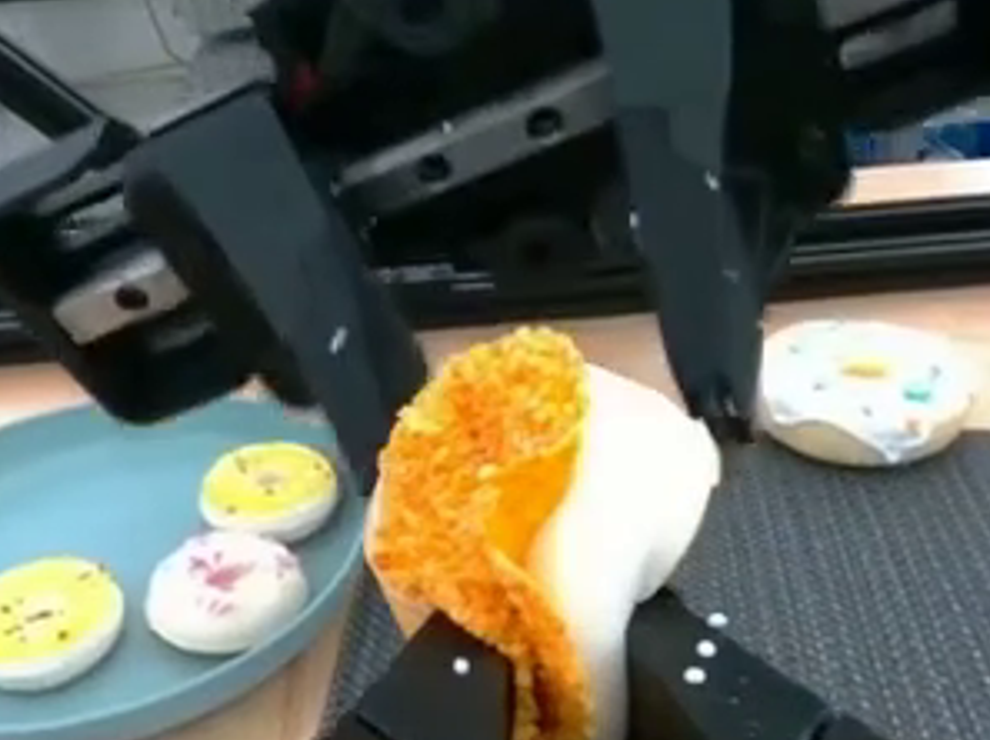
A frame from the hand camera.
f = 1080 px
(1) If this photo were rotated 90 degrees clockwise, would the white donut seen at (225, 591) end up nearer the bottom or top?
Solution: top
(2) Seen through the front of a slide of this image, which side holds the white donut, left or right?
Solution: left
